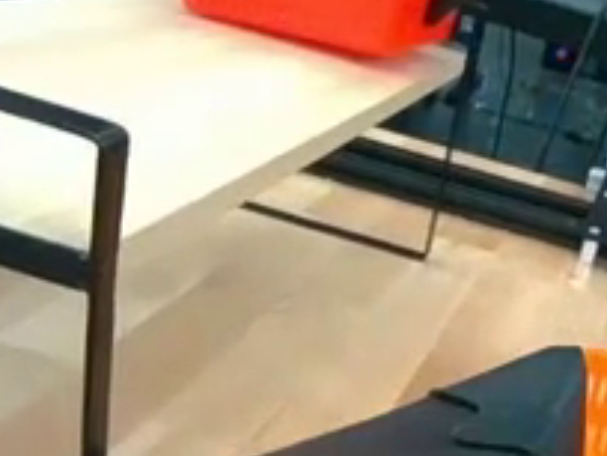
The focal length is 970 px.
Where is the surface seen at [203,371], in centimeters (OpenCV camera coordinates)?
(-4.2, 6.5, 46.3)

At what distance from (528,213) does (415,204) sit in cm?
8.4

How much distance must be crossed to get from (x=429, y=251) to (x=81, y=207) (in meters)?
0.362

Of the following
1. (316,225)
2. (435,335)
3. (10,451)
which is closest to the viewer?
(10,451)

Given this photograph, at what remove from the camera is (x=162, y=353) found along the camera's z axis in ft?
1.551

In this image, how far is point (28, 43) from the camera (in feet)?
1.468

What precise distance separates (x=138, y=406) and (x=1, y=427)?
0.052 metres

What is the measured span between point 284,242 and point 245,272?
5.5cm

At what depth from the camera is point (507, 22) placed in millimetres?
1073

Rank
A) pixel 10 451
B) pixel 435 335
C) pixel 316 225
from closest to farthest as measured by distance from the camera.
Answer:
pixel 10 451
pixel 435 335
pixel 316 225

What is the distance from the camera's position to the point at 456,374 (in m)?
0.490

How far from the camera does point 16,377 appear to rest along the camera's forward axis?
0.439m

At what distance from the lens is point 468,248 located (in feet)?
2.110

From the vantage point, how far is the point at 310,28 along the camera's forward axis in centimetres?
52.0

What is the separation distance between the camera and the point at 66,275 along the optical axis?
0.280 meters

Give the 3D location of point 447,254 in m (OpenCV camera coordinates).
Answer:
(0.095, 0.018, 0.627)

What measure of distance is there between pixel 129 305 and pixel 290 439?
0.131 meters

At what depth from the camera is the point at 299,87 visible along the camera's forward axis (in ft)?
1.471

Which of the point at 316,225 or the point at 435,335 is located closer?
the point at 435,335

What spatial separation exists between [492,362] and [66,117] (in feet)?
1.019

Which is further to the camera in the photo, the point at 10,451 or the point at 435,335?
the point at 435,335

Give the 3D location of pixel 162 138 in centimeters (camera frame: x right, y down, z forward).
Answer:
(-4.7, -3.1, 35.8)
